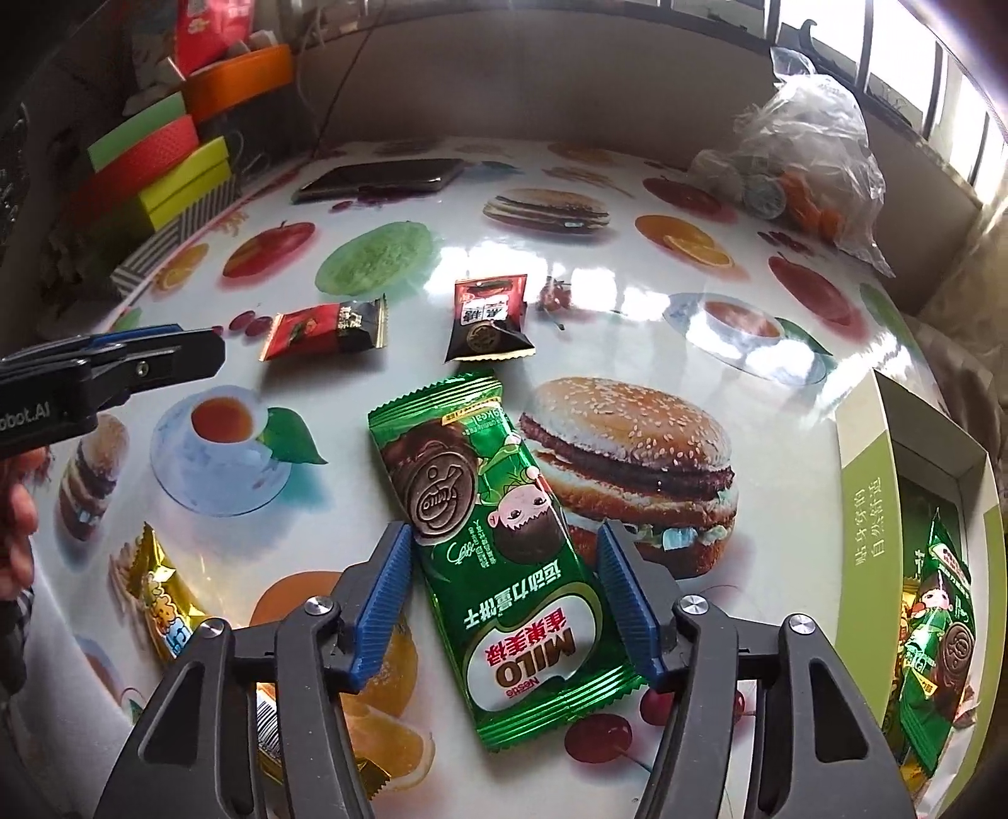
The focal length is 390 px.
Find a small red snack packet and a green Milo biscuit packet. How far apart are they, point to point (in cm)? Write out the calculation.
Small red snack packet: at (488, 305), depth ~ 16.8 cm
Green Milo biscuit packet: at (526, 627), depth ~ 9.7 cm
Offset across the image ~ 11.0 cm
Depth offset = 16.8 - 9.7 = 7.1 cm
Straight-line distance = sqrt(offset across the image**2 + depth offset**2) = sqrt(11.0**2 + 7.1**2) = 13.1 cm
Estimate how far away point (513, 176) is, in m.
0.301
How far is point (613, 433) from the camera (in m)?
0.147
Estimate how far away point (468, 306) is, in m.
0.169
